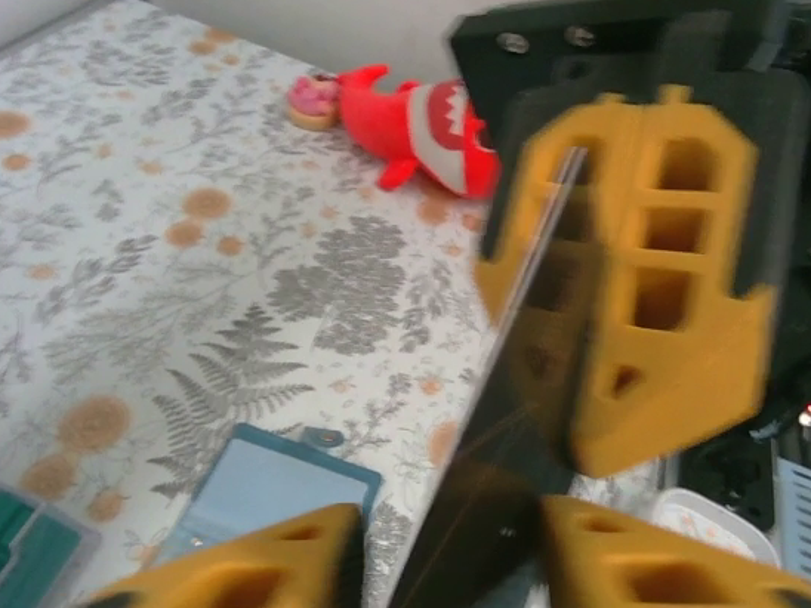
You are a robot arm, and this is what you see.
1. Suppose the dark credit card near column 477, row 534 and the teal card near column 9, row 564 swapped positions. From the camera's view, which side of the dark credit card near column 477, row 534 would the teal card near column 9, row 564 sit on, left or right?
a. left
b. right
b.
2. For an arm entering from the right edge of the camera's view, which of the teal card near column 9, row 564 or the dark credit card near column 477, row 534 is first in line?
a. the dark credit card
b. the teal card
a.
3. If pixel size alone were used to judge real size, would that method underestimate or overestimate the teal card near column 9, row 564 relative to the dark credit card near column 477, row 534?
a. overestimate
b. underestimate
b.
